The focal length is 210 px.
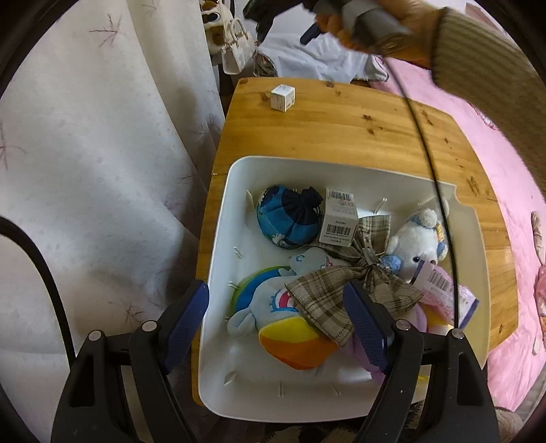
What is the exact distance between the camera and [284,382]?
6.58 inches

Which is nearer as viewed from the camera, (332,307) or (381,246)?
(332,307)

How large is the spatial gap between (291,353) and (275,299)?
5.2 centimetres

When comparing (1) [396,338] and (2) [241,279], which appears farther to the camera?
(2) [241,279]

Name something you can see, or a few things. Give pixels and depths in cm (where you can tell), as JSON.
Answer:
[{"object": "rainbow plush", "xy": [283, 317], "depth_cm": 16.6}, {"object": "white plush bear", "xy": [419, 242], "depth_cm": 20.0}, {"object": "barcoded white box", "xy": [339, 222], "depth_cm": 20.8}, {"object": "plaid bow", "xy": [358, 272], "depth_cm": 18.9}, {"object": "wooden table", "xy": [341, 129]}, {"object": "black cable", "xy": [430, 163]}]

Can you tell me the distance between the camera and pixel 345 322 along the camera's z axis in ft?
0.487

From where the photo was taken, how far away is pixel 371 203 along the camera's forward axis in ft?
0.836

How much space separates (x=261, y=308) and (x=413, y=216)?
0.745 ft

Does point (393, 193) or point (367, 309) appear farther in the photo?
point (393, 193)

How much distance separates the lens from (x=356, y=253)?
223 mm

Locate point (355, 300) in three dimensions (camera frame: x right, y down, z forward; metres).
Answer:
(0.042, 0.039, 0.094)

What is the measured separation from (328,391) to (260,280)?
0.142 m

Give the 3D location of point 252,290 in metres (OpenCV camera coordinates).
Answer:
(-0.020, 0.068, 0.204)

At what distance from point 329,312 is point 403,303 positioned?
0.070m

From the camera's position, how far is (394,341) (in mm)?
64

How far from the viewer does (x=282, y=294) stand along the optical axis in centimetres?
17.8

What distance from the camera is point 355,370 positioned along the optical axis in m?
0.167

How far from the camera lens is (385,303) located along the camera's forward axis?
148 mm
